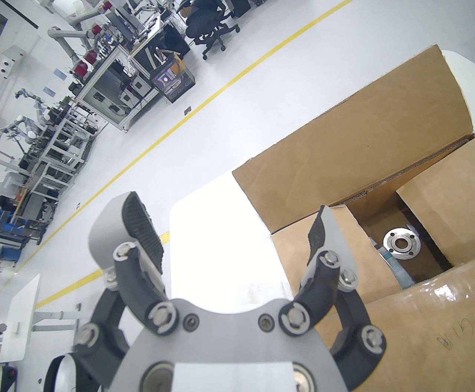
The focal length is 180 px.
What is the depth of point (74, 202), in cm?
316.7
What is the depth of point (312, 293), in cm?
7.1
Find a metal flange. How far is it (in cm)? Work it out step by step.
Position in the image: (389, 241)
Edge pixels: (400, 260), (403, 227)
Size in the image = sqrt((403 - 400)^2 + (260 - 227)^2) = 33 px
True size: about 6.1 cm
Distance = focal length * true size / size in the image = 180 * 6.1 / 33 = 33.3 cm
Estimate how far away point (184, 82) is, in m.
2.419
